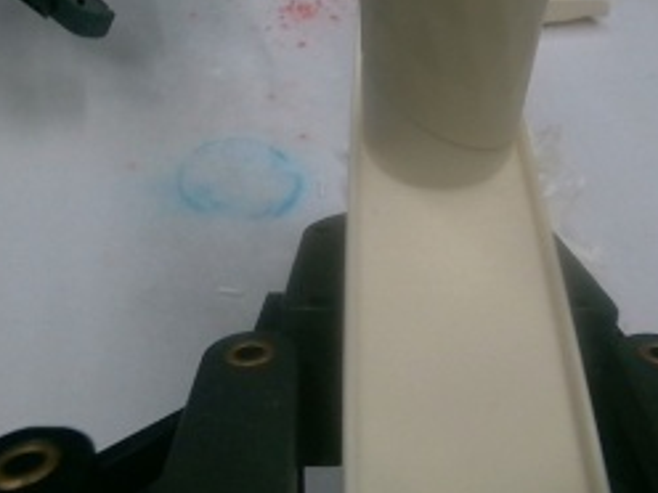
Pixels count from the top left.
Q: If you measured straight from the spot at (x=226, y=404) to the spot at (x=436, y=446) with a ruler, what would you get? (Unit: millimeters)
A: about 25mm
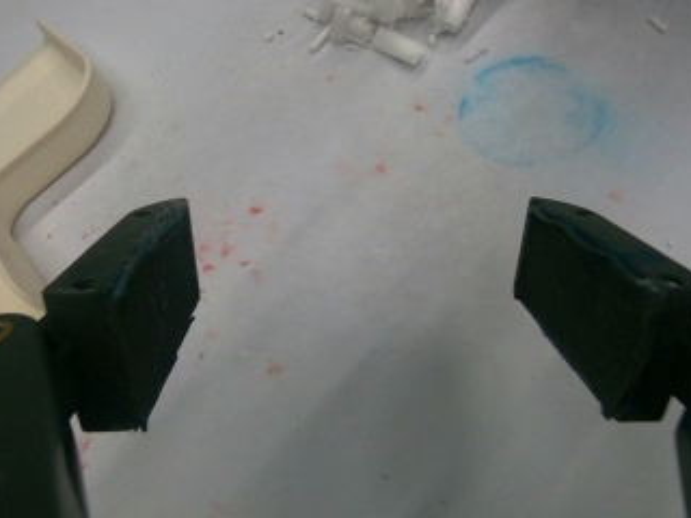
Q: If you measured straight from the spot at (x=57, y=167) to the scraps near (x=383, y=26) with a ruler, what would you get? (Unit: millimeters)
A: about 149mm
